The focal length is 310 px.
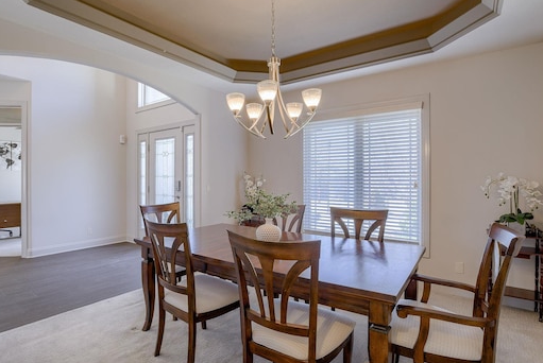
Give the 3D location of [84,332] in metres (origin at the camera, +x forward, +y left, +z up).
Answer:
(2.40, 1.55, -1.25)

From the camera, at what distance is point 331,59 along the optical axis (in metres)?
3.88

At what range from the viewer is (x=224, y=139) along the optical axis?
4659 mm

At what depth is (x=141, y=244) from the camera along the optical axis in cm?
241

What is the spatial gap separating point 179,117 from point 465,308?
4.69 meters

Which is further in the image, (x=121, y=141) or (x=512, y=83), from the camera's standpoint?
(x=121, y=141)

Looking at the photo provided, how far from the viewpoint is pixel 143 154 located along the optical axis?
19.1 feet

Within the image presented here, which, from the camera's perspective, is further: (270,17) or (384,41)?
(384,41)

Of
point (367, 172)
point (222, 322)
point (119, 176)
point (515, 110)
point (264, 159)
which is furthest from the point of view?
point (119, 176)

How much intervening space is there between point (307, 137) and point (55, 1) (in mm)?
3174

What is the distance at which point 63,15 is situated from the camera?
7.95ft

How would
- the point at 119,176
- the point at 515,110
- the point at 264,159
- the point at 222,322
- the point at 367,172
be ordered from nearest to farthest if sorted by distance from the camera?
the point at 222,322, the point at 515,110, the point at 367,172, the point at 264,159, the point at 119,176

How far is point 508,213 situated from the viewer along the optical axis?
3.24 metres

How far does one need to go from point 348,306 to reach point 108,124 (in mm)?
5729

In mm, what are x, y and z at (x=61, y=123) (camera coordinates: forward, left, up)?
(4994, 3567, 978)

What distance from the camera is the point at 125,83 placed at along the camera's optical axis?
6.07m

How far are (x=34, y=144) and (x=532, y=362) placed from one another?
6.31 m

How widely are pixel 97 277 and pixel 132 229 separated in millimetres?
2260

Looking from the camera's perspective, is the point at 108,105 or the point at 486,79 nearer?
the point at 486,79

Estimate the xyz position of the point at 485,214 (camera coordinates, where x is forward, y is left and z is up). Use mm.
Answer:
(3397, -2182, -352)

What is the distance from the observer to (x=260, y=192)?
240 centimetres

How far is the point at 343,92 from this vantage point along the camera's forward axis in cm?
418

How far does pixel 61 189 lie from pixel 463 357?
5701mm
